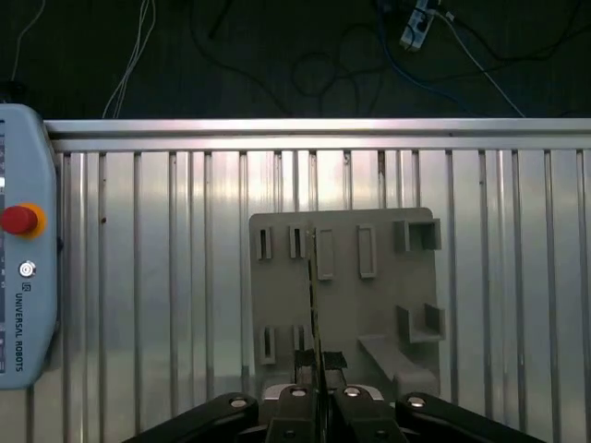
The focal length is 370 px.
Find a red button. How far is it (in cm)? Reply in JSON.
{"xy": [19, 221], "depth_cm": 35.4}
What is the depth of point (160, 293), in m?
0.408
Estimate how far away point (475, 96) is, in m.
1.285
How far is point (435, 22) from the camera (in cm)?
129.2
